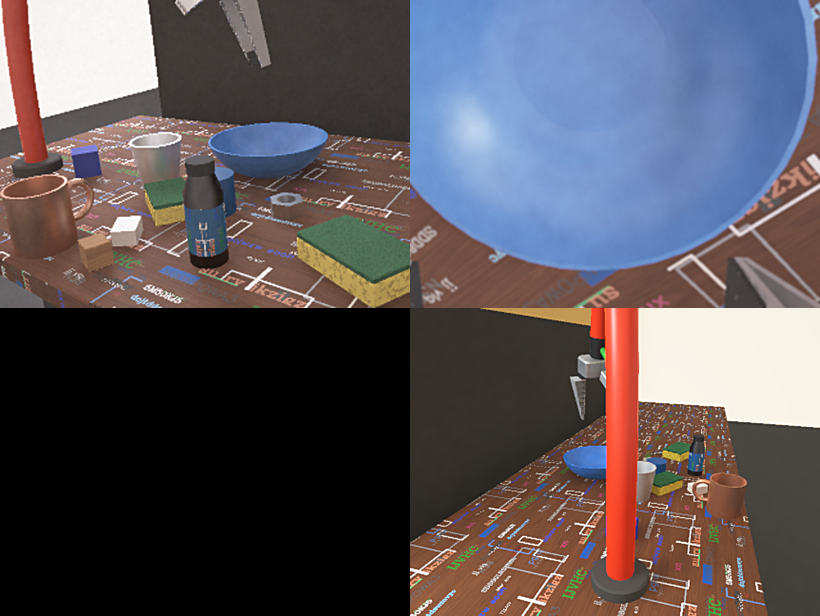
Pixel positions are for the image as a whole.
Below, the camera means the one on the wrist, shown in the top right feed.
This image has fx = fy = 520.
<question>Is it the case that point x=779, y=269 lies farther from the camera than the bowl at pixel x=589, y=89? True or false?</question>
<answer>true</answer>
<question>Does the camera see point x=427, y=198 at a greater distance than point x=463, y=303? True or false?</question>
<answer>false</answer>
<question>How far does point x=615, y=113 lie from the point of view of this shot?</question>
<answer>0.282 m</answer>
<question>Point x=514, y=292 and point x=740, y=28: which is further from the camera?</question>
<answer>point x=514, y=292</answer>
